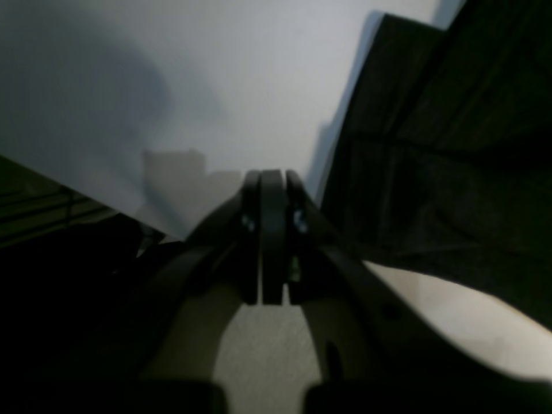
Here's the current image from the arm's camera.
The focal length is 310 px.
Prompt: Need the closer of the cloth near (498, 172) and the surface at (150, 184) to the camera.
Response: The cloth near (498, 172) is the nearer one.

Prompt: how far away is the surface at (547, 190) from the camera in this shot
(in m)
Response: I'd estimate 0.158 m.

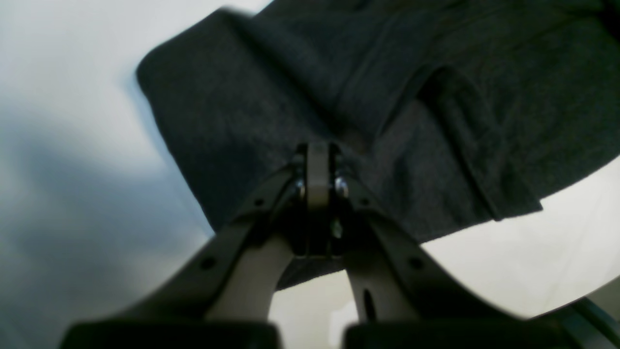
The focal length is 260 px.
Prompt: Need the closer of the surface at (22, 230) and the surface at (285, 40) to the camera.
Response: The surface at (285, 40) is the nearer one.

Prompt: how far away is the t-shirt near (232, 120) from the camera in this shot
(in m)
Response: I'd estimate 0.176 m.

